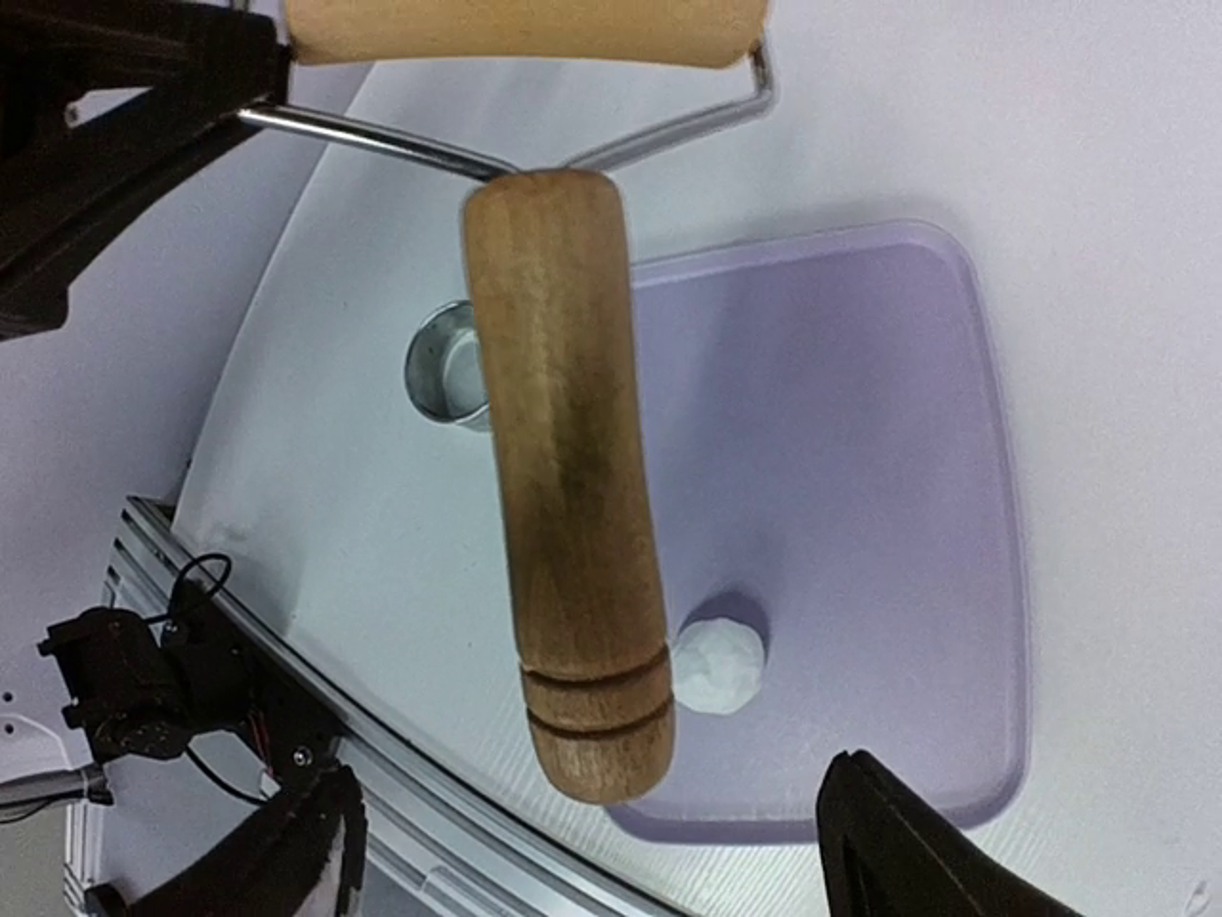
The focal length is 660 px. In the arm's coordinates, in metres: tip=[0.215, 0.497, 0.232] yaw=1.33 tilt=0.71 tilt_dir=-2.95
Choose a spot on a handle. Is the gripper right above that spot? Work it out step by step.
Handle: pixel (545, 230)
Where the gripper would land: (643, 760)
Gap right in the picture ≈ -0.002 m
Gap up in the picture ≈ 0.084 m
Picture right, in the arm's axes = (cos(yaw), sin(yaw)) = (cos(1.33), sin(1.33)) = (0.238, 0.971)
Picture up, in the arm's axes = (-sin(yaw), cos(yaw)) = (-0.971, 0.238)
Move = gap right * picture right + gap up * picture up = -0.002 * (0.238, 0.971) + 0.084 * (-0.971, 0.238) = (-0.082, 0.018) m
New position = tip + move = (0.215, 0.497) + (-0.082, 0.018) = (0.133, 0.515) m
Length of the move = sqrt((-0.082)^2 + 0.018^2) = 0.084 m
Lined up (within 0.02 m)? 0.084 >= 0.02, so no
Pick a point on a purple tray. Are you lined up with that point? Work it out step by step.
Purple tray: pixel (829, 457)
Where the gripper would land: (643, 760)
Gap right in the picture ≈ 0.035 m
Gap up in the picture ≈ 0.088 m
Picture right, in the arm's axes = (cos(yaw), sin(yaw)) = (cos(1.33), sin(1.33)) = (0.238, 0.971)
Picture up, in the arm's axes = (-sin(yaw), cos(yaw)) = (-0.971, 0.238)
Move = gap right * picture right + gap up * picture up = 0.035 * (0.238, 0.971) + 0.088 * (-0.971, 0.238) = (-0.077, 0.055) m
New position = tip + move = (0.215, 0.497) + (-0.077, 0.055) = (0.138, 0.552) m
Length of the move = sqrt((-0.077)^2 + 0.055^2) = 0.095 m
Lined up (within 0.02 m)? 0.095 >= 0.02, so no
